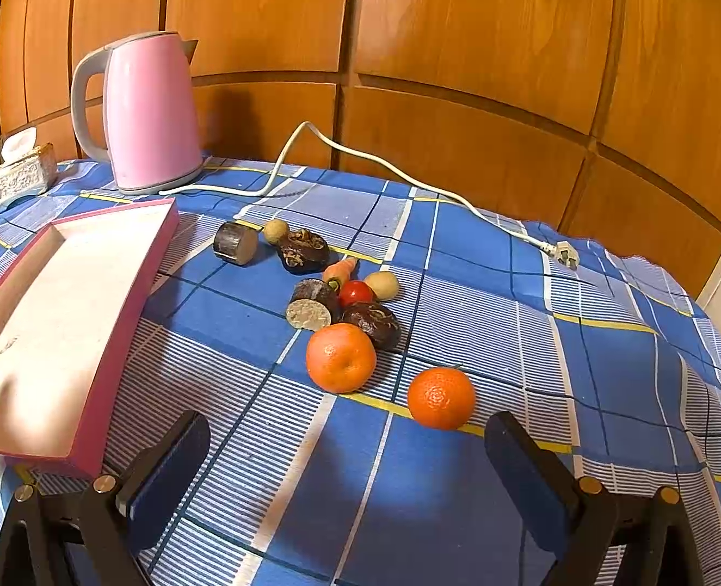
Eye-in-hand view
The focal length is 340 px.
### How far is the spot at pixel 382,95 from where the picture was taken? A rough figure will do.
44 centimeters

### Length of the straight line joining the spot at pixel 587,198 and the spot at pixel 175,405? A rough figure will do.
58 centimeters

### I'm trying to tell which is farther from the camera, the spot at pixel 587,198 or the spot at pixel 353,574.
the spot at pixel 587,198

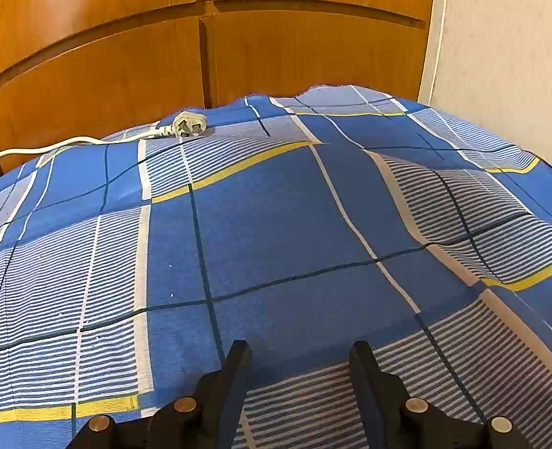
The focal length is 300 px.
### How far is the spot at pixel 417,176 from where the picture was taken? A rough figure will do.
19 centimeters

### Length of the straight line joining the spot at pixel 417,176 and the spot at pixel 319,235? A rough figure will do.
9 centimeters

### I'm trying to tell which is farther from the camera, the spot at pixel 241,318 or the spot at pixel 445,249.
the spot at pixel 445,249

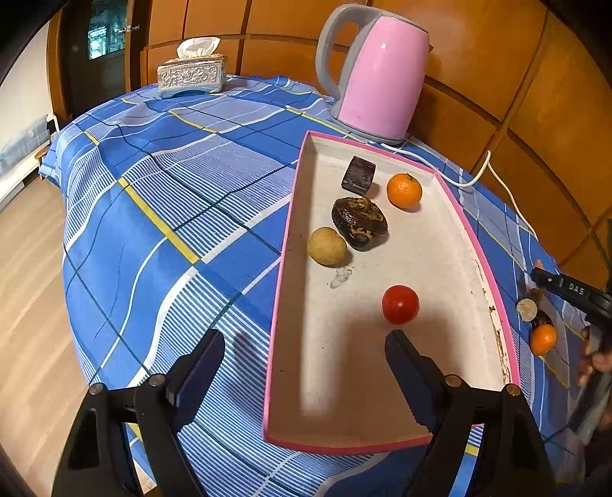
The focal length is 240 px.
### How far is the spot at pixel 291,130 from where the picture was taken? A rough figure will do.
31 centimeters

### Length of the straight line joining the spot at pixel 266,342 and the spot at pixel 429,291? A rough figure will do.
14 centimeters

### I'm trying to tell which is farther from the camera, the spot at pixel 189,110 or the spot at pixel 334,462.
the spot at pixel 189,110

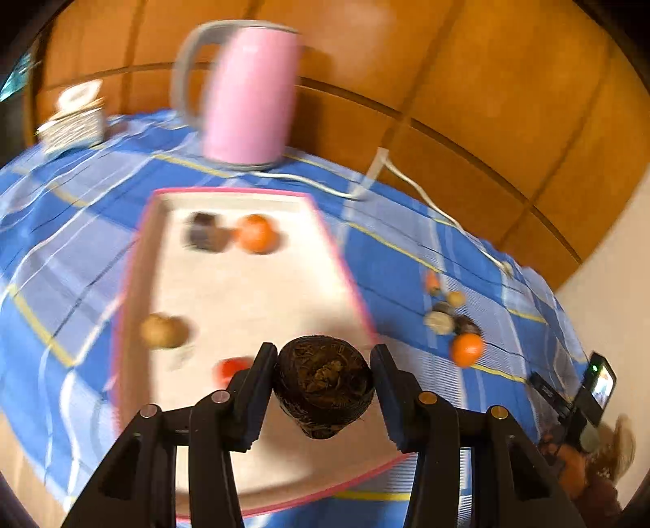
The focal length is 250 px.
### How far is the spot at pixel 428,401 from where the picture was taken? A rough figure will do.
7 centimeters

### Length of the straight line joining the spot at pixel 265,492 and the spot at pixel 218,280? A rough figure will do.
18 centimeters

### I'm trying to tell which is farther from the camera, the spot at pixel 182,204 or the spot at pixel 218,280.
the spot at pixel 182,204

